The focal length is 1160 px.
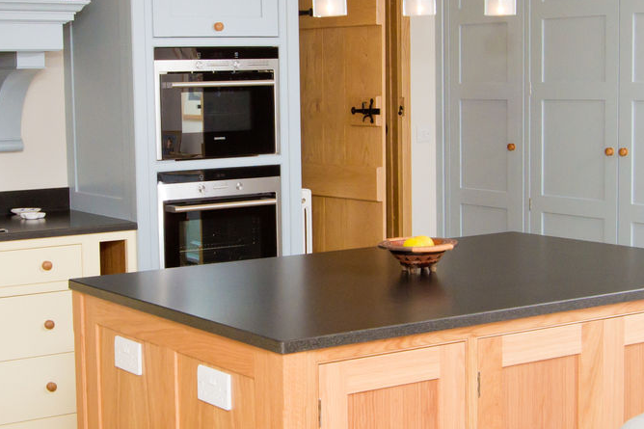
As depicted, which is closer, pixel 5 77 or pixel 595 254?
pixel 595 254

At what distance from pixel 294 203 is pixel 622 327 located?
2.38 meters

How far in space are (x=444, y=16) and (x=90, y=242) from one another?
263cm

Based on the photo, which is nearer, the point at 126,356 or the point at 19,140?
the point at 126,356

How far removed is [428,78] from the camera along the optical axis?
6455 mm

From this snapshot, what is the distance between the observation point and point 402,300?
9.58 ft

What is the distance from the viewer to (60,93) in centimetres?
525

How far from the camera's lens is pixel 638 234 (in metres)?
5.54

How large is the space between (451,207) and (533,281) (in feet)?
10.9

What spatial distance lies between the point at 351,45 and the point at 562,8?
106cm

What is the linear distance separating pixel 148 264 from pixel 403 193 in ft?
6.57

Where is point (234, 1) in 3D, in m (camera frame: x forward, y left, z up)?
(4.98, 0.38, 0.92)

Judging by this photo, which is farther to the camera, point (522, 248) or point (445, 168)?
point (445, 168)

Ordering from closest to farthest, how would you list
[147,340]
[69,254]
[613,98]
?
[147,340] < [69,254] < [613,98]

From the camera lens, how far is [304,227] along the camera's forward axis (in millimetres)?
5494

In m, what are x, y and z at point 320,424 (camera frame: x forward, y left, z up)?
(2.59, 0.00, -0.46)

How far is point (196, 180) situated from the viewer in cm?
499

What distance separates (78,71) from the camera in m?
5.13

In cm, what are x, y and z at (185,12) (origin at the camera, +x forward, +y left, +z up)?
(484, 57, 85)

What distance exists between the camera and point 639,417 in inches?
80.9

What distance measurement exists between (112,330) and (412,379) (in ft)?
2.88

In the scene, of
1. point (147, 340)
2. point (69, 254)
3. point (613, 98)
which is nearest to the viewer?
point (147, 340)

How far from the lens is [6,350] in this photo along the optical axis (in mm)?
4493
